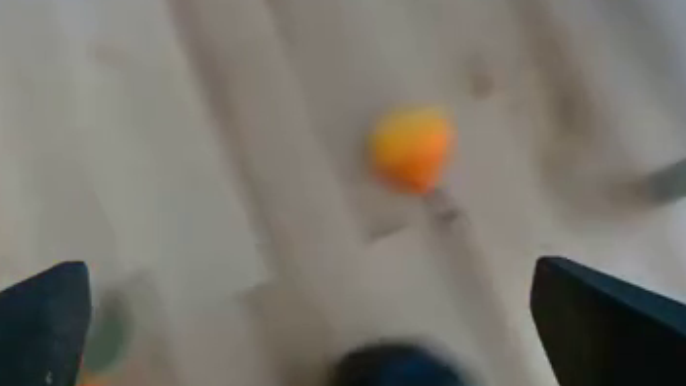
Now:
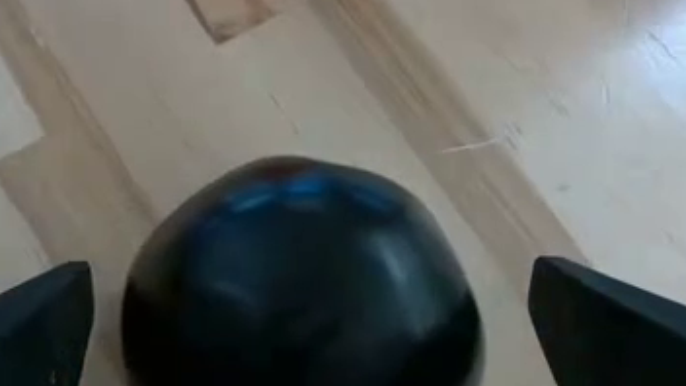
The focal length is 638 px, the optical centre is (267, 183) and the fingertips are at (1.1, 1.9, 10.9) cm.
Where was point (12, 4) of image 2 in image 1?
[258, 194]
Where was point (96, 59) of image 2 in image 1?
[302, 238]
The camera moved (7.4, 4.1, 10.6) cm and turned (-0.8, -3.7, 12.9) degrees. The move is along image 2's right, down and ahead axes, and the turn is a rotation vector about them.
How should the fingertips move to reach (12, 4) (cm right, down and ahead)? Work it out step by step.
Match in image 1: (258, 194)
Lens distortion: small
With the camera's turn undone = (258, 194) rotated by (0.8, 3.7, -12.9) degrees = (301, 182)
Shift in x = 301 - 12 = 289 px
Pixels from centre = 301 - 267 = 34 px
Depth = (focal length × move right - pixels from centre × move ahead) / shift = (638 × 7.4 - 34 × 10.6) / 289 = (4721.2 - 360.4) / 289 = 4360.8 / 289 = 15.1 cm
Right of the camera = (x - centre x) × depth / focal length = (12 - 267) × 15.1 / 638 = -6.0 cm
Down from the camera = (y - centre y) × depth / focal length = (4 - 183) × 15.1 / 638 = -4.2 cm
Offset = (right, down, depth) - fingertips = (-6.0, -4.2, 15.1) - (1.1, 1.9, 10.9) = (-7.1, -6.1, 4.2) cm
Between the fingers? no
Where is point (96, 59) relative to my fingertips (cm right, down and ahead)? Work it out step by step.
Match in image 1: (302, 238)
Lens distortion: small
With the camera's turn undone = (302, 238) rotated by (0.8, 3.7, -12.9) degrees = (354, 216)
Shift in x = 354 - 96 = 258 px
Pixels from centre = 354 - 267 = 87 px
Depth = (focal length × move right - pixels from centre × move ahead) / shift = (638 × 7.4 - 87 × 10.6) / 258 = (4721.2 - 922.2) / 258 = 3799 / 258 = 14.7 cm
Right of the camera = (x - centre x) × depth / focal length = (96 - 267) × 14.7 / 638 = -3.9 cm
Down from the camera = (y - centre y) × depth / focal length = (59 - 183) × 14.7 / 638 = -2.9 cm
Offset = (right, down, depth) - fingertips = (-3.9, -2.9, 14.7) - (1.1, 1.9, 10.9) = (-5.0, -4.8, 3.8) cm
Between the fingers? no
